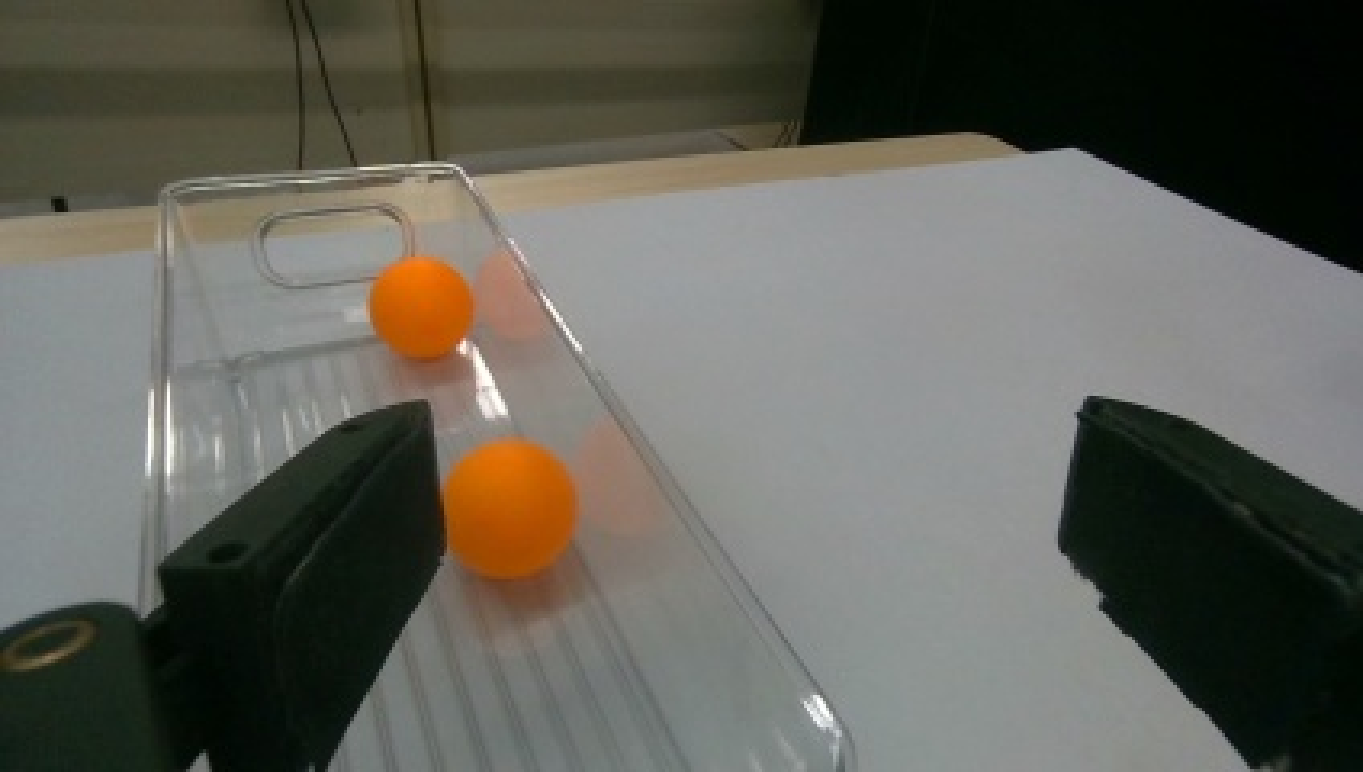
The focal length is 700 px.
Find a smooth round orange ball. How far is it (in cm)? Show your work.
Pixel: (419, 291)
Endpoints: (385, 270), (458, 342)
Size in pixels = √((458 - 385)² + (342 - 270)²) = 103 px
True size ≈ 3.6 cm
Depth = focal length · true size / size in pixels = 700 · 3.6 / 103 = 24.5 cm
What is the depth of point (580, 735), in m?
0.181
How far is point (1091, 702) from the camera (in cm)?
20.8
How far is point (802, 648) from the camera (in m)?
0.210
